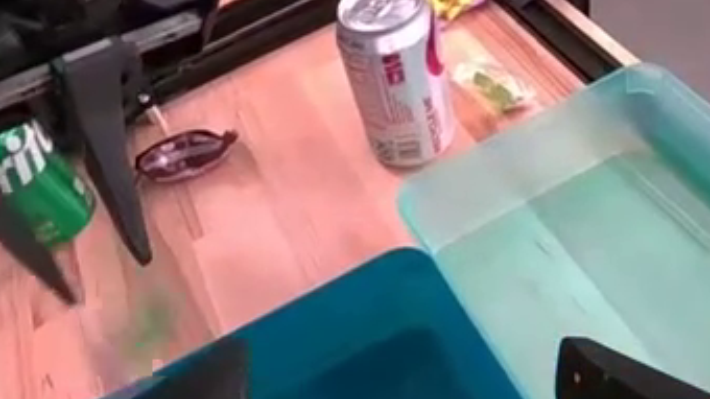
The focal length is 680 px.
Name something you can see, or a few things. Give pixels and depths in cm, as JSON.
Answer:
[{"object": "silver can", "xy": [389, 74], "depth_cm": 43.3}]

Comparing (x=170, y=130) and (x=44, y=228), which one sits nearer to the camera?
(x=44, y=228)

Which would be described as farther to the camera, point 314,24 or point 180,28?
point 314,24

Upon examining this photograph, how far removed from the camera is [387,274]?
38.5 cm

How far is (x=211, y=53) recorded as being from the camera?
637 millimetres

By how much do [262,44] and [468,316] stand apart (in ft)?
1.26

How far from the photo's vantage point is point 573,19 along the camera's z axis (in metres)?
0.55

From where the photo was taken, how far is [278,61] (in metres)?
0.63

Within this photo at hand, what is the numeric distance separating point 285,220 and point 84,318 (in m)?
0.16

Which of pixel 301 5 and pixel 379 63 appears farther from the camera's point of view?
pixel 301 5

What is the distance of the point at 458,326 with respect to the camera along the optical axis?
14.37 inches

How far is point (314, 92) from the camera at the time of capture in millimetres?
586

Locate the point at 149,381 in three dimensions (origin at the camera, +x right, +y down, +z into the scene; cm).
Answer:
(-11.2, 9.9, 36.2)

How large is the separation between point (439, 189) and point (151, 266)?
0.745ft

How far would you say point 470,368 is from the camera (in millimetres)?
375

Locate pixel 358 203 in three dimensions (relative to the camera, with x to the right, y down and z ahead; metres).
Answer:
(0.002, 0.004, 0.497)

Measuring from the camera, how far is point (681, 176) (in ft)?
1.44

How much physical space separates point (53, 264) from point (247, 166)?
31.2cm
